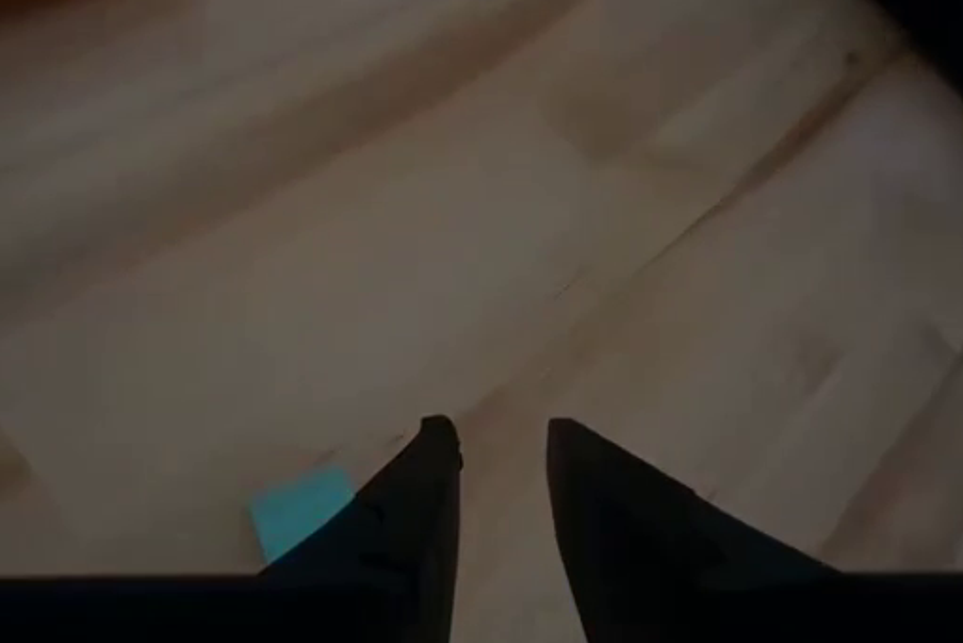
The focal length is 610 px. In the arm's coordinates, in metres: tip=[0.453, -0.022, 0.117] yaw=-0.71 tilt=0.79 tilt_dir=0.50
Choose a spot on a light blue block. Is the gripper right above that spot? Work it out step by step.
Light blue block: pixel (291, 510)
Where the gripper would land: (375, 506)
Offset right in the image ≈ -0.028 m
Offset up in the image ≈ -0.003 m
Image right, in the arm's axes = (cos(yaw), sin(yaw)) = (cos(-0.71), sin(-0.71)) = (0.758, -0.652)
Image up, in the arm's axes = (-sin(yaw), cos(yaw)) = (0.652, 0.758)
Move = offset right · image right + offset up · image up = -0.028 · (0.758, -0.652) + (-0.003) · (0.652, 0.758) = (-0.023, 0.016) m
New position = tip + move = (0.453, -0.022) + (-0.023, 0.016) = (0.430, -0.006) m
Length of the move = √((-0.023)² + 0.016²) = 0.028 m
Lined up (within 0.02 m)? 0.028 ≥ 0.02, so no
